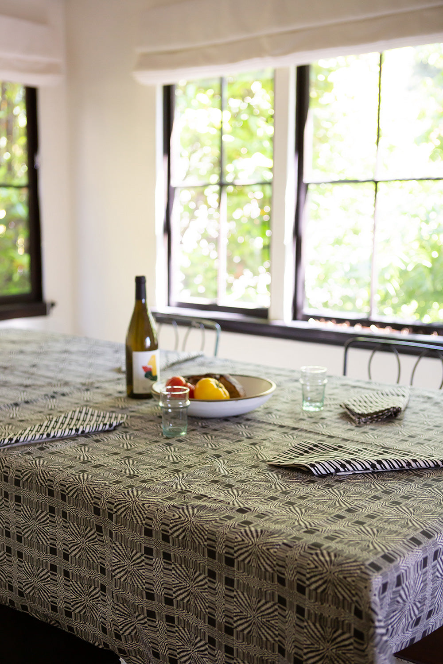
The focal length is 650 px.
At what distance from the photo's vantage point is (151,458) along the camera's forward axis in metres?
1.27

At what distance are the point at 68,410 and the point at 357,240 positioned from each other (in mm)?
2150

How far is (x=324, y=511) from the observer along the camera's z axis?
102cm

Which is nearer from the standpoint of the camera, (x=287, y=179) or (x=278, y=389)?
(x=278, y=389)

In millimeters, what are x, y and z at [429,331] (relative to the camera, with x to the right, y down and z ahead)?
(1009, -1, 3158)

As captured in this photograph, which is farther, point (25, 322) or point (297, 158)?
point (25, 322)

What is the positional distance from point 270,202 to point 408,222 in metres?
0.83

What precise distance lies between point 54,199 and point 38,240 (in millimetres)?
300

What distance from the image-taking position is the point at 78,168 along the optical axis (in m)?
4.46

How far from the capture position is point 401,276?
3225 millimetres

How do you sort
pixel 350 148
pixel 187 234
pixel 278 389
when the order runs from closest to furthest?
1. pixel 278 389
2. pixel 350 148
3. pixel 187 234

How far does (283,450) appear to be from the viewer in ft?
4.32

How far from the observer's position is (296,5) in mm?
3227

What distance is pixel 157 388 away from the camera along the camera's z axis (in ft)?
5.34

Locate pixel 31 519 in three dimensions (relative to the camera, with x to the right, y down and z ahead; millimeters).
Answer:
(-355, 350, 1214)

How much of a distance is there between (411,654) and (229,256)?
10.2 ft

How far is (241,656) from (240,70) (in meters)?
3.18

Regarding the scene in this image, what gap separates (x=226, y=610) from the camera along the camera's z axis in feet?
3.12

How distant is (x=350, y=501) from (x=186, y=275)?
3152 millimetres

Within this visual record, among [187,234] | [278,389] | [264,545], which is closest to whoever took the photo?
[264,545]

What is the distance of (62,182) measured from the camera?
14.7ft

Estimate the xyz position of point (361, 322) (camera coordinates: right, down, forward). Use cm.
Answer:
(73, -5, 338)
